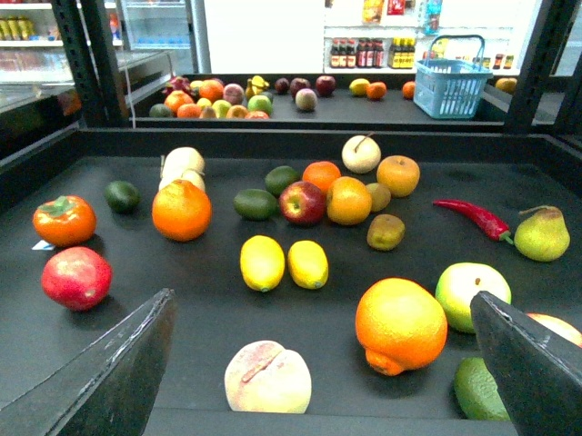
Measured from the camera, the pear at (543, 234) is 56.6 cm away.
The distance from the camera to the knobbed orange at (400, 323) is 36.7 cm.
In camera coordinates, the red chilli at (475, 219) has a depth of 68.2 cm.
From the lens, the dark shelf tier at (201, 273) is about 55.9 cm away.
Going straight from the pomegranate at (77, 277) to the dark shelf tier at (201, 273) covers 16.9 cm.
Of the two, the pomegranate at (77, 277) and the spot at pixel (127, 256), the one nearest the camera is the pomegranate at (77, 277).
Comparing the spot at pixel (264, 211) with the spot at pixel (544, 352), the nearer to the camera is the spot at pixel (544, 352).
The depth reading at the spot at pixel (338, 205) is 65.4 cm.
